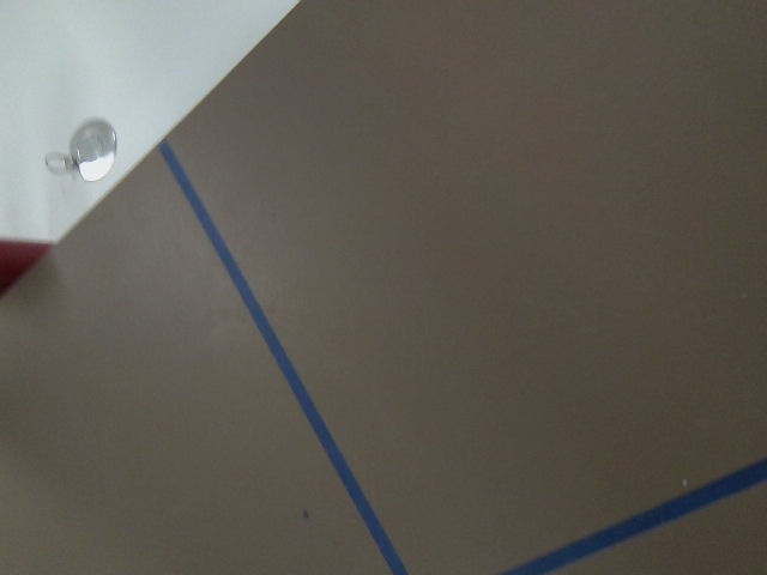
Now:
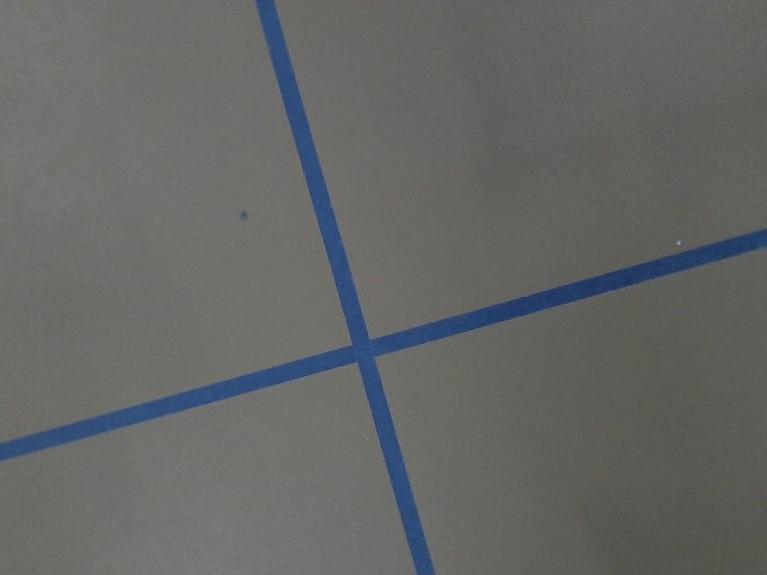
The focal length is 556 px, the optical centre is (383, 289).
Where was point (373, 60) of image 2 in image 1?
[364, 354]
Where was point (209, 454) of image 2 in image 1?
out of view
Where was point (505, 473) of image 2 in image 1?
out of view
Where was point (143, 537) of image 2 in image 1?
out of view
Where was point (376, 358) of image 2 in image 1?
out of view
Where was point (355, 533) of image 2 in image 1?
out of view
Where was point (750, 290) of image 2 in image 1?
out of view
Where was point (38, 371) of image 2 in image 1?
out of view
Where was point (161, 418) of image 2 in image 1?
out of view
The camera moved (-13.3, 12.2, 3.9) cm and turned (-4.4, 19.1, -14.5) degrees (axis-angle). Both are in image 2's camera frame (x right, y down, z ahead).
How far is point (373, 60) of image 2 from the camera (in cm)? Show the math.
In image 1: (364, 354)
Lens distortion: small
Without the rotation = (364, 354) rotated by (4.4, -19.1, 14.5) degrees = (160, 282)
Disparity in y = 282 - 60 = 222 px
Pixels from centre = 282 - 289 = -7 px
Depth = (focal length * move down - pixels from centre * move ahead) / disparity = (556 * 12.2 - (-7) * 3.9) / 222 = (6783.2 - (-27.3)) / 222 = 6810.5 / 222 = 30.7 cm
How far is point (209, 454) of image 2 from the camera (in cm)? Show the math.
In image 1: out of view, so can't triangulate
Estimated depth ~ 31.7 cm
